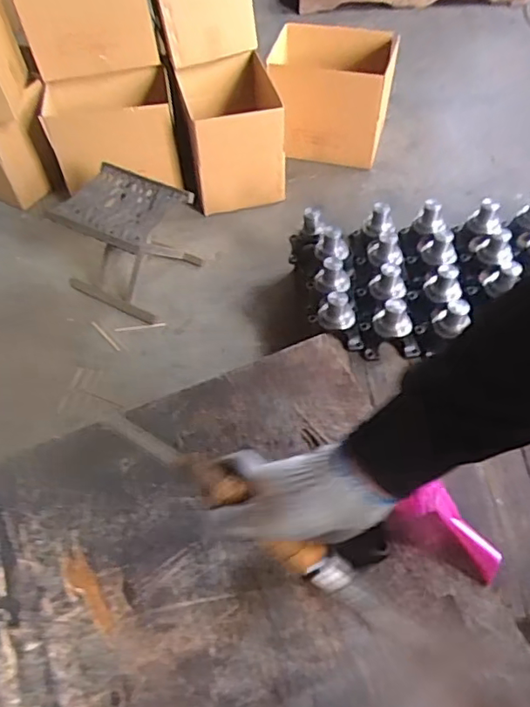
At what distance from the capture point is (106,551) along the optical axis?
708 mm

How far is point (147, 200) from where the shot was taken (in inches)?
57.71

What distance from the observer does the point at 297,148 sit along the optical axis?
1.83 meters

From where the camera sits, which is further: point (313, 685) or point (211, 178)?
point (211, 178)

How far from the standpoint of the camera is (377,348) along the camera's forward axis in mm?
1317

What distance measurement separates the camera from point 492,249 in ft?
4.53

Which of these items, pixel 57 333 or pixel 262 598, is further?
pixel 57 333

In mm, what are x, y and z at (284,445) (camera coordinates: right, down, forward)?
(28, 129, 790)

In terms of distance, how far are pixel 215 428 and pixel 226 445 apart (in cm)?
3.1

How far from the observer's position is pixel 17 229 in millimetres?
1864

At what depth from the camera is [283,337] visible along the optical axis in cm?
150.7

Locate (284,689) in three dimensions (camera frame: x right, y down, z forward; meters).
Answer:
(0.021, 0.365, 0.613)

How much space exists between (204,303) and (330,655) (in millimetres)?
1086

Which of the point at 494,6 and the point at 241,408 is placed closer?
the point at 241,408

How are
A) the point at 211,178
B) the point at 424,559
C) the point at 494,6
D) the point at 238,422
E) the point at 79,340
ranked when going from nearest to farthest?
the point at 424,559
the point at 238,422
the point at 79,340
the point at 211,178
the point at 494,6

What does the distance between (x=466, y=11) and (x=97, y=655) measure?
8.084ft

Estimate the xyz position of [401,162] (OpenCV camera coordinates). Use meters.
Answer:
(0.445, -0.621, 1.837)

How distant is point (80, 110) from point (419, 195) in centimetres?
103.3

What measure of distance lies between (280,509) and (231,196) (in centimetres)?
150.9

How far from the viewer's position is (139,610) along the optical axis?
26.22 inches

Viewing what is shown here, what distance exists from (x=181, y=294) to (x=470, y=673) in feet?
3.97

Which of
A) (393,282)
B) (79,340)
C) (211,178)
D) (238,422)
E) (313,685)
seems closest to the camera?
(313,685)

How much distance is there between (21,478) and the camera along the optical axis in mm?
768
